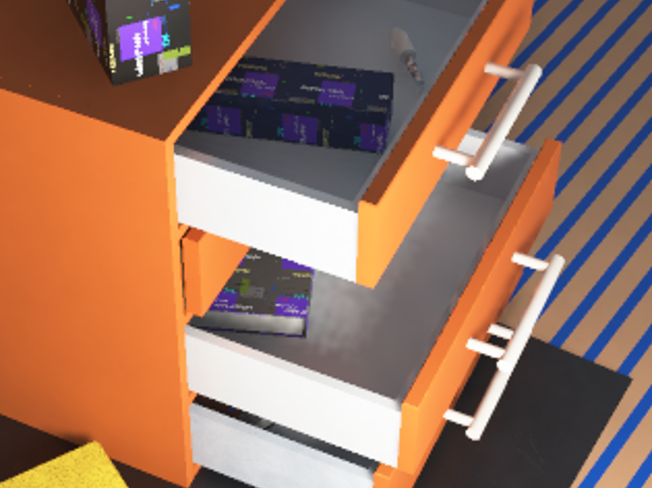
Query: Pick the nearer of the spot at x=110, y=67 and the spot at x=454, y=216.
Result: The spot at x=110, y=67.
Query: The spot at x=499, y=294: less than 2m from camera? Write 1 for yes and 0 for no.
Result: 1
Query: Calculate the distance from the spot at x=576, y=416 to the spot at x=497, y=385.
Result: Approximately 0.08m.
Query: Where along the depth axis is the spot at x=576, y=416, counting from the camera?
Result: Approximately 1.31m.
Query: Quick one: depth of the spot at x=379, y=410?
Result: Approximately 1.12m.
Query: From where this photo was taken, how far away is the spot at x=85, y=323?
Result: Approximately 1.17m.
